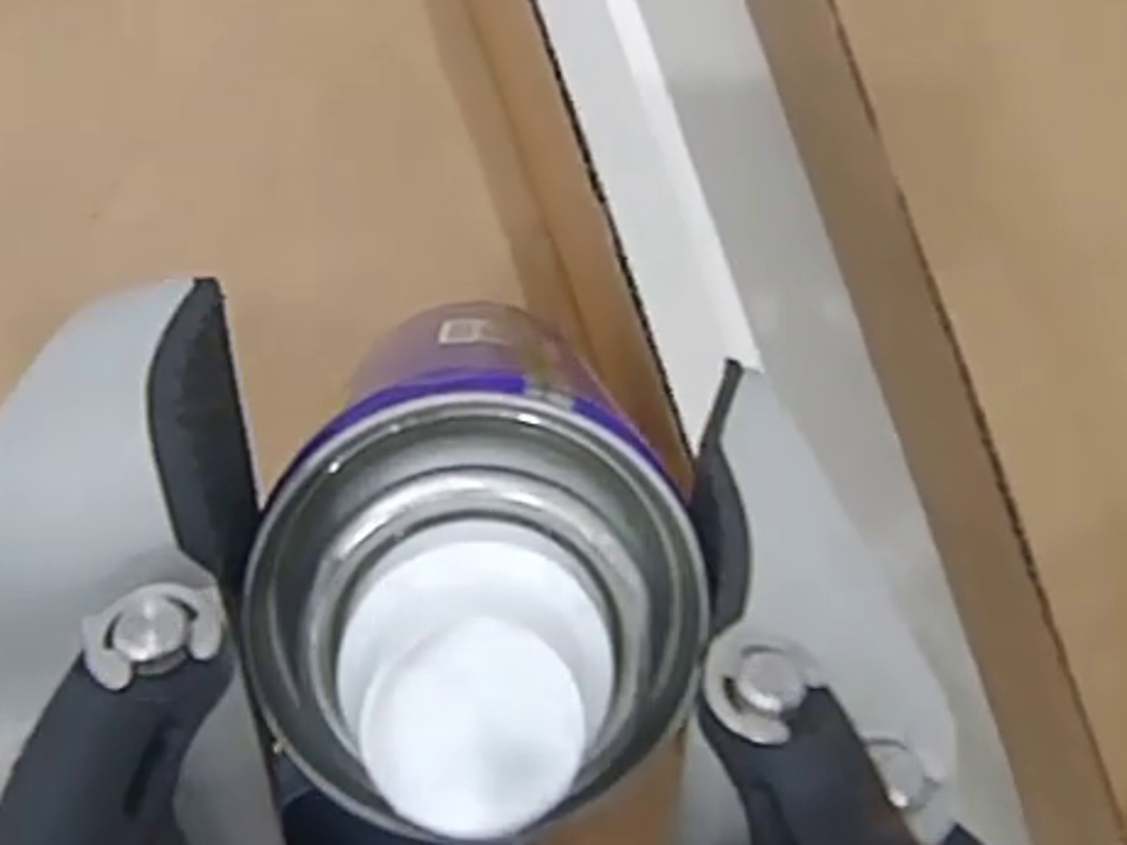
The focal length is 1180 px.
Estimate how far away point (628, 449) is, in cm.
11.1
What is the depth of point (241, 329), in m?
0.233
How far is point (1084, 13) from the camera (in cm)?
22.8
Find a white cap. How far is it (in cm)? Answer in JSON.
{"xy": [476, 650], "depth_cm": 9.8}
